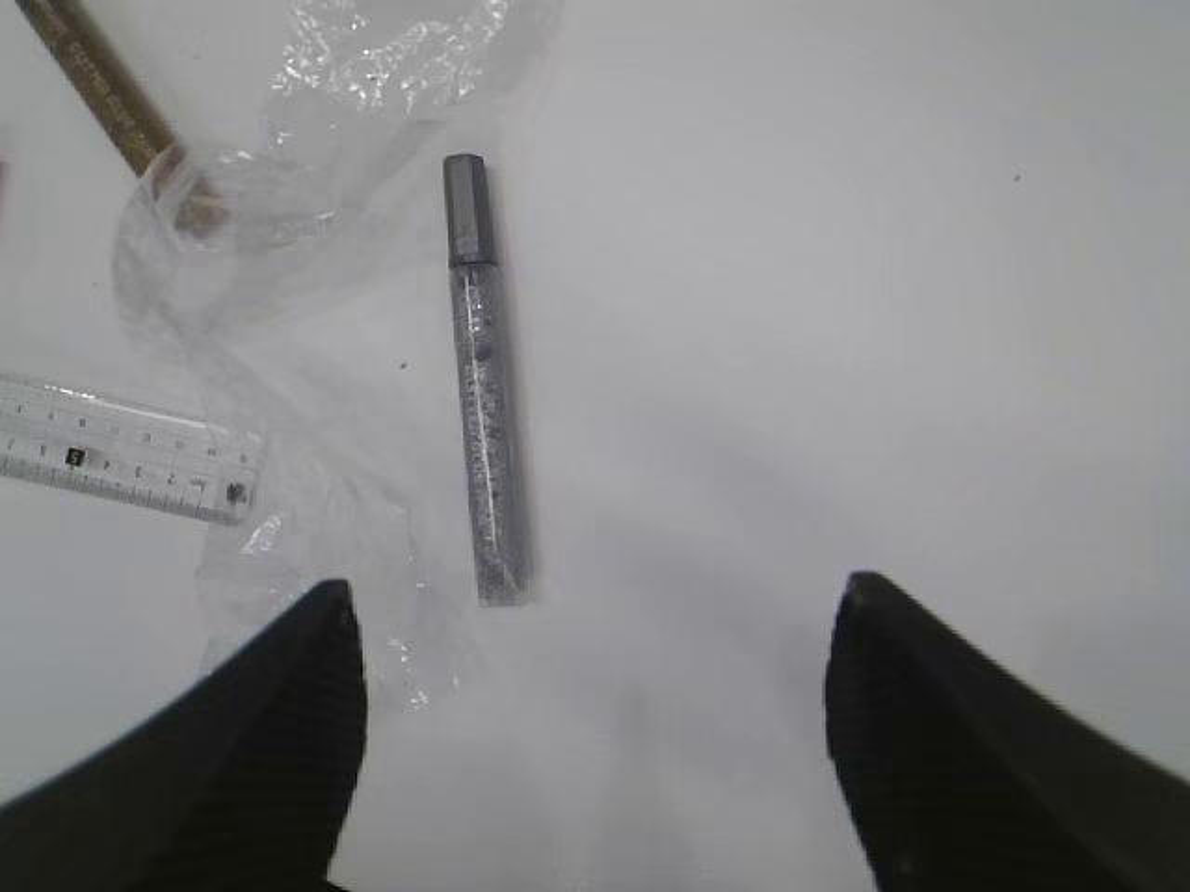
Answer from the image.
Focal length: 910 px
> A point further along the ray from the ruler near (67,437) past the silver glitter glue pen near (476,283) lies on which side of the silver glitter glue pen near (476,283), left or right?
1: right
2: left
1
> Of the silver glitter glue pen near (476,283) or the ruler near (67,437), which would a right-moving sweep hit last?
1: the ruler
2: the silver glitter glue pen
2
